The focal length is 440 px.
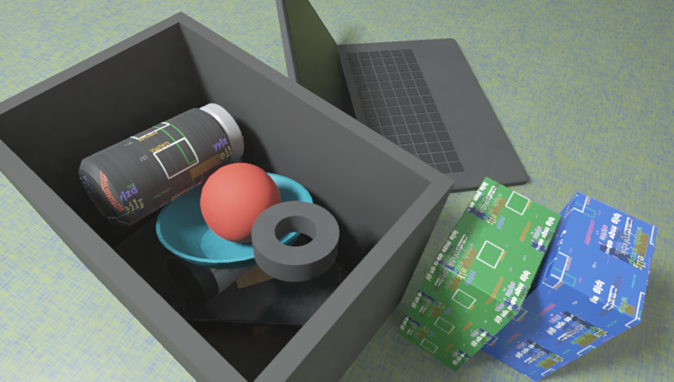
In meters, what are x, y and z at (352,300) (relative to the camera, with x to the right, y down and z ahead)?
(0.009, 0.064, 0.258)

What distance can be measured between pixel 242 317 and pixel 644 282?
0.34m

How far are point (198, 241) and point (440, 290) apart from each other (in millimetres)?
216

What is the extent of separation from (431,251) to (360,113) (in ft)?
0.77

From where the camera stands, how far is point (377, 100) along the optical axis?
2.174ft

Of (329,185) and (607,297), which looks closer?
(607,297)

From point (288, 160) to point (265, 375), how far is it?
23.9 centimetres

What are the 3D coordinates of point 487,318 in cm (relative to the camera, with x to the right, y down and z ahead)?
(11.8, 10.0, 34.7)

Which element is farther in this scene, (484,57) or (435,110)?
(484,57)

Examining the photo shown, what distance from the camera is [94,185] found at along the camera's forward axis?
1.150ft

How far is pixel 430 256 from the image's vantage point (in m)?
0.53

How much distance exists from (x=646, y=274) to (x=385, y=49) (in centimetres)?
52.7

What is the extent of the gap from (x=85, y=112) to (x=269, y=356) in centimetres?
28.6

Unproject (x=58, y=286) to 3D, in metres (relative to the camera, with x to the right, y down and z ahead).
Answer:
(-0.302, 0.104, 0.479)

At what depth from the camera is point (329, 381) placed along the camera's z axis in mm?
382

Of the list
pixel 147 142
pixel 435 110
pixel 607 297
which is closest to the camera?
pixel 607 297

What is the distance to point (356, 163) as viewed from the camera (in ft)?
1.18

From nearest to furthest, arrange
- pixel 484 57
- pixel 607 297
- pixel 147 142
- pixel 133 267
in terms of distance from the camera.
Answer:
pixel 607 297
pixel 147 142
pixel 133 267
pixel 484 57

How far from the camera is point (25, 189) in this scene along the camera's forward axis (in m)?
0.29

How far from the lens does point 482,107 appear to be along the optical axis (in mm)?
669

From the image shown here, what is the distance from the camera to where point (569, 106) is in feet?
2.30

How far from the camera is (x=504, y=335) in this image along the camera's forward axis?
16.47 inches

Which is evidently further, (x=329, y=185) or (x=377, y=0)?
(x=377, y=0)
